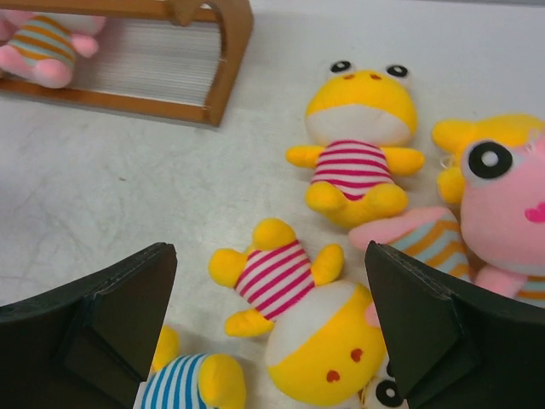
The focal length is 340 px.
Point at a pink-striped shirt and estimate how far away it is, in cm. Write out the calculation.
Location: (352, 165)
Edges: (319, 159), (391, 181)
Apparent size = √((391 − 319)² + (181 − 159)²) = 75 px
Physical size ≈ 7.8 cm
Depth = focal length × physical size / apparent size = 340 × 7.8 / 75 = 35.4 cm
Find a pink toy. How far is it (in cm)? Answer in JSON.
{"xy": [38, 54], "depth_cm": 46.7}
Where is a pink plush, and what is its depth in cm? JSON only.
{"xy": [424, 233], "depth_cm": 27.9}
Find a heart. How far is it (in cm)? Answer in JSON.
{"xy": [534, 215], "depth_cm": 22.6}
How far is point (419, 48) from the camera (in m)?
0.441
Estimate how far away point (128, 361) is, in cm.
10.2
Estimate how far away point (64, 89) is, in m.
0.515
